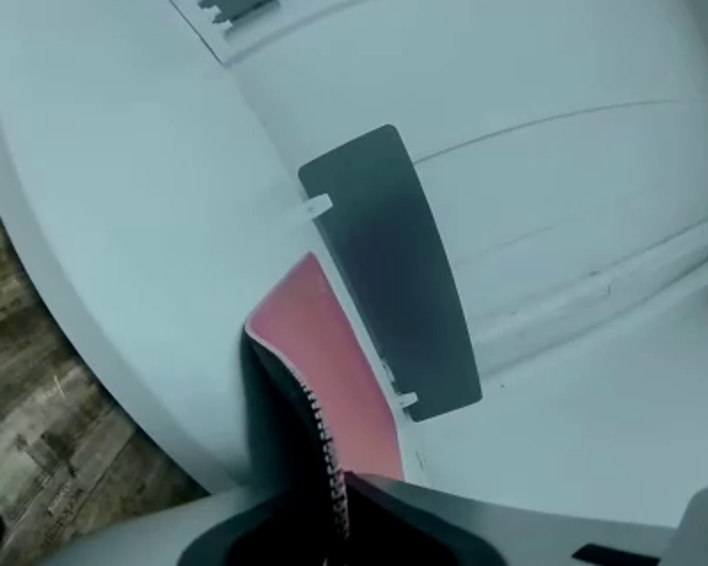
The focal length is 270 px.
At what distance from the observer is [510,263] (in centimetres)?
82.5

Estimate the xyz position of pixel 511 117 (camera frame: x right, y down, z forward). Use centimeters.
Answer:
(45.5, -49.5, 69.5)

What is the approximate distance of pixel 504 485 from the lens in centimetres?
64.8

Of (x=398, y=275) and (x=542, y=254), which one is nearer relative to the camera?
(x=398, y=275)

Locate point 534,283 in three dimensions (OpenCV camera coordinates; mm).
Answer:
(621, -21, 847)

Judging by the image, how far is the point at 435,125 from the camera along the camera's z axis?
0.70 m

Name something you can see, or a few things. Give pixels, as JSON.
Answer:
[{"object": "desk mat", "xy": [327, 375]}, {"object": "white bench", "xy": [100, 222]}]

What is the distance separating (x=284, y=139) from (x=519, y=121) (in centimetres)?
66.6

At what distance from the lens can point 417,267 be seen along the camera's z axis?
2.230 ft

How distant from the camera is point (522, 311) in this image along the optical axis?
776 millimetres

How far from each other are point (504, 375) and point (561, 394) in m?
0.30

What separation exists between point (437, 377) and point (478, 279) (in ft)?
1.11

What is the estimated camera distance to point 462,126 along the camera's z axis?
707 mm

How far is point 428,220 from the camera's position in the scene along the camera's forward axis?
0.65m

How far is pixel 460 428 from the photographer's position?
35.56 inches

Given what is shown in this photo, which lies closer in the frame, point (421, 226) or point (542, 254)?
point (421, 226)

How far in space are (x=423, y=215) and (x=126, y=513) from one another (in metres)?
1.13
